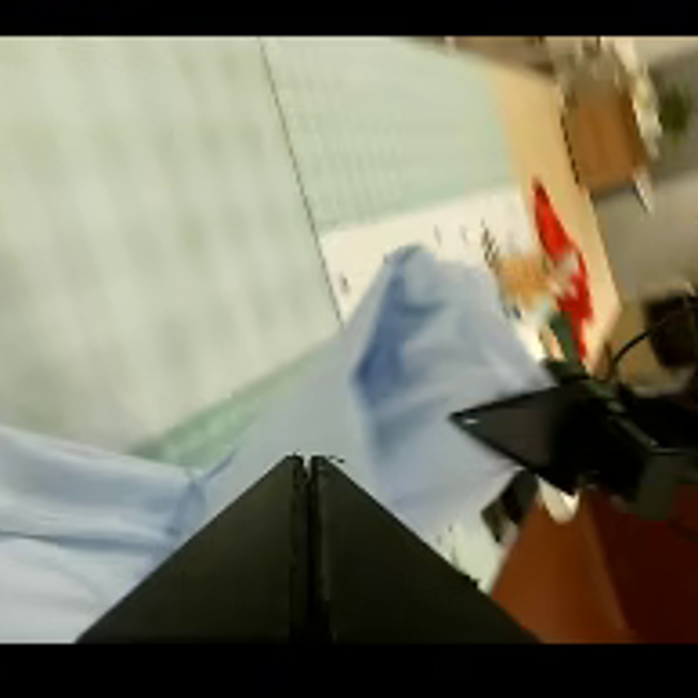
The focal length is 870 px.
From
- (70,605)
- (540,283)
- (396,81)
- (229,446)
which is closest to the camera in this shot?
(70,605)

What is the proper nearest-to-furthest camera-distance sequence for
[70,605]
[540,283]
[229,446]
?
[70,605] → [229,446] → [540,283]

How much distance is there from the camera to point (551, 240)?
2.03 m

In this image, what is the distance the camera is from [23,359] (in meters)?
0.55

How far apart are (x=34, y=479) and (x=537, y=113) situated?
1.96m

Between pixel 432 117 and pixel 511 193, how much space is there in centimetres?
45.5

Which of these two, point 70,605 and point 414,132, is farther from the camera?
point 414,132

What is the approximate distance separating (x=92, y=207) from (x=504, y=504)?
34.74 inches

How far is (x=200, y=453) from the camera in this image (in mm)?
699

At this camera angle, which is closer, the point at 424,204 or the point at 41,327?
the point at 41,327

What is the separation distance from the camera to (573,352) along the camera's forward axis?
2.02 meters

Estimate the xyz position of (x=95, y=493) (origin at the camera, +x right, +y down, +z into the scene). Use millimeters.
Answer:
(-169, 97, 573)

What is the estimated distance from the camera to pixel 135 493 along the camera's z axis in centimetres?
60.5

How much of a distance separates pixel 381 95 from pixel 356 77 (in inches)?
3.44

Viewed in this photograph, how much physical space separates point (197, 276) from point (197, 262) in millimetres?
13

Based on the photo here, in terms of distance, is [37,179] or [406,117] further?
[406,117]

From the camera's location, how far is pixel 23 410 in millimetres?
539

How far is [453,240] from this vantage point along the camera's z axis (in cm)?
141.1

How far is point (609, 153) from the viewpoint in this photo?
263.5 cm

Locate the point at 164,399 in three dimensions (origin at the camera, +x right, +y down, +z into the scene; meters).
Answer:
(-0.143, 0.039, 0.669)

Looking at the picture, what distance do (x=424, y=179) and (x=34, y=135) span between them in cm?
83.0

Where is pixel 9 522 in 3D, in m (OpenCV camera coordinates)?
(-0.203, 0.104, 0.512)

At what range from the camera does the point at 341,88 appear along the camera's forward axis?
1.10 metres
